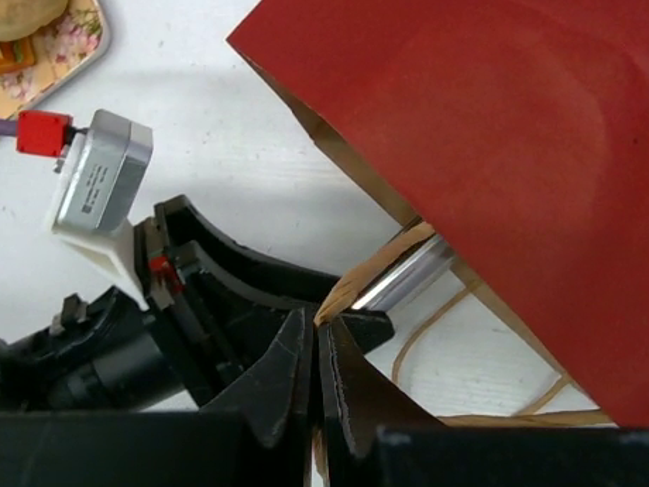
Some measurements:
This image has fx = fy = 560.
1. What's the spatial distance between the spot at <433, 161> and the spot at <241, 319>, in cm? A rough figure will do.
approx 12 centimeters
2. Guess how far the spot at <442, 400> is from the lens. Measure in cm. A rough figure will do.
The spot at <442, 400> sits about 34 centimeters away.
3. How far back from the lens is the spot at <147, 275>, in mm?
Maybe 231 millimeters.
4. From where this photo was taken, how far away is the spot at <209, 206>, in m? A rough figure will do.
Estimated at 0.40 meters.
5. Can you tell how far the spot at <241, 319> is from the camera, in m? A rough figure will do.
0.24 meters from the camera.
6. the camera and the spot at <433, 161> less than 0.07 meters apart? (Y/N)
N
